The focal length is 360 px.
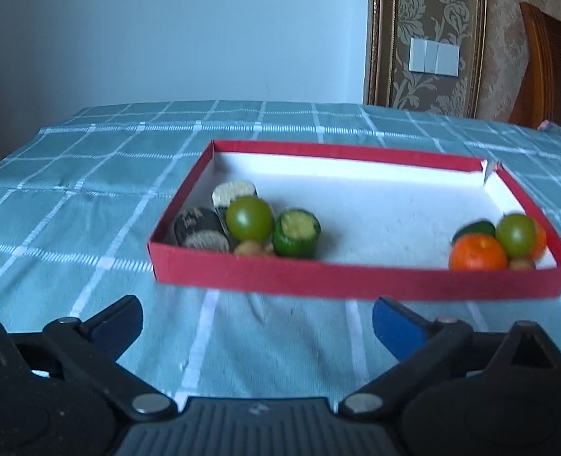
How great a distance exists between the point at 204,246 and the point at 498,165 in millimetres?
327

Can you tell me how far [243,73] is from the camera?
0.817 meters

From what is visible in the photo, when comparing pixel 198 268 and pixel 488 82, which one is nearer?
pixel 198 268

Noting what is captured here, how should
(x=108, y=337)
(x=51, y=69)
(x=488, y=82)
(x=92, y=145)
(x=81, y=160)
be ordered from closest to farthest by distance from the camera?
(x=108, y=337), (x=81, y=160), (x=92, y=145), (x=51, y=69), (x=488, y=82)

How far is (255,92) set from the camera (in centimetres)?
84.8

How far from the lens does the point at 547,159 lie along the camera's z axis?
483 mm

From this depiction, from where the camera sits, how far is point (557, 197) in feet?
1.215

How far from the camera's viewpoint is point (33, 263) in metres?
0.239

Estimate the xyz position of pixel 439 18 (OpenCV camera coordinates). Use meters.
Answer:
(0.427, -0.540, 0.772)

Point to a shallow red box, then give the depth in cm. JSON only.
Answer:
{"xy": [362, 281], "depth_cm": 21.2}

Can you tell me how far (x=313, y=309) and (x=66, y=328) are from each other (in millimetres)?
159

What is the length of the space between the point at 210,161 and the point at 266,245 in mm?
154

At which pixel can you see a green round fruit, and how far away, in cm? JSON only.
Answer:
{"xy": [249, 218], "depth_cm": 23.7}

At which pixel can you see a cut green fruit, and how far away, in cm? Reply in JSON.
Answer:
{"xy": [297, 233], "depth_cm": 23.6}

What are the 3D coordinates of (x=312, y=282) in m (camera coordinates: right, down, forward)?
(0.019, 0.033, 0.217)

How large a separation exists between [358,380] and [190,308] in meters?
0.109

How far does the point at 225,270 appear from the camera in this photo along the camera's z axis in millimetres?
218

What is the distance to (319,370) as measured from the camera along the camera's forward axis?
183 mm

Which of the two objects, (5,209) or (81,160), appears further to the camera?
(81,160)

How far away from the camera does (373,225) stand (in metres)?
0.301
